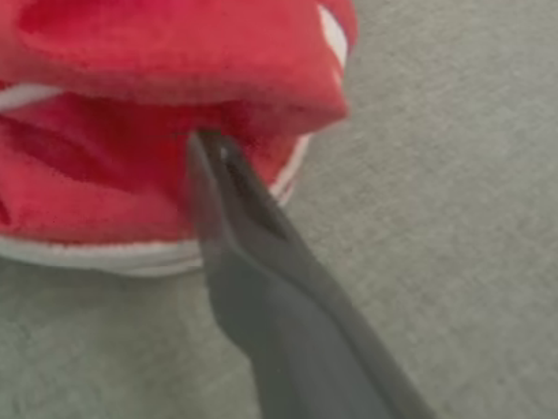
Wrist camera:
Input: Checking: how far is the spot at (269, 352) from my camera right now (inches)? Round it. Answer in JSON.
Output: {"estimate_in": 3}
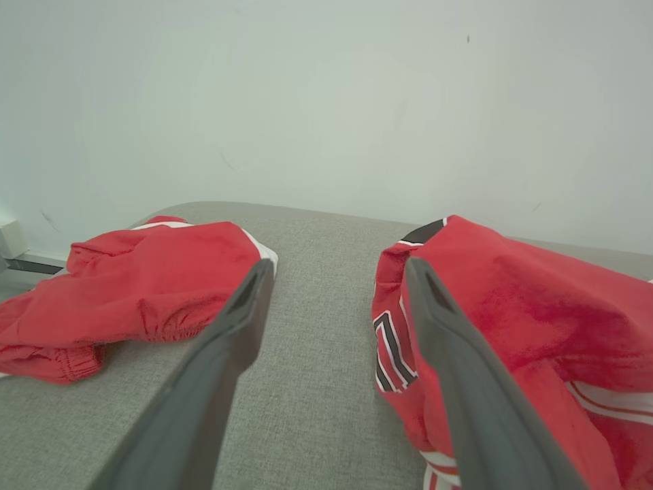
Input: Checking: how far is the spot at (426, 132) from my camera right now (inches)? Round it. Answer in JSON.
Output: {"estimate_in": 22}
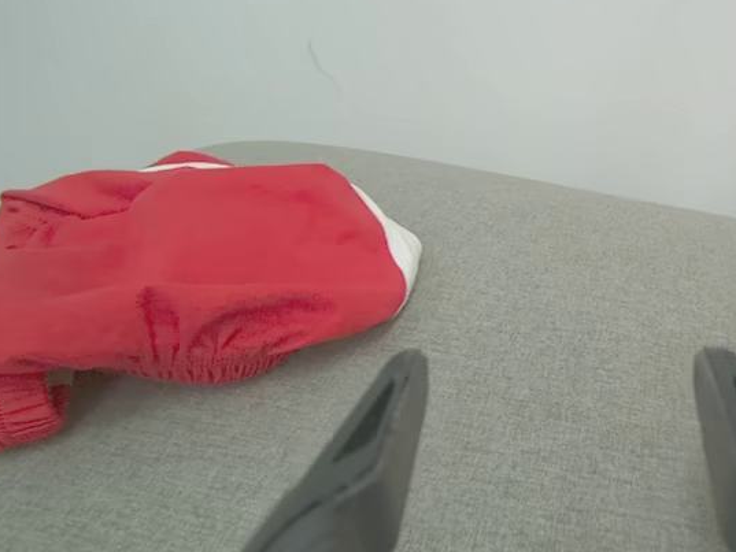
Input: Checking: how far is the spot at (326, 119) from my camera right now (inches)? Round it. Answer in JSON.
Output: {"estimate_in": 27}
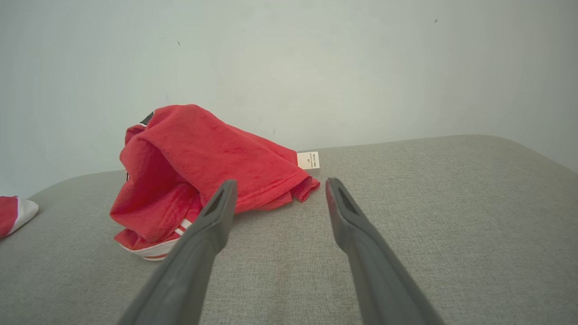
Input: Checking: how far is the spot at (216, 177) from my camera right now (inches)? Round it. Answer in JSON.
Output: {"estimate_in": 9}
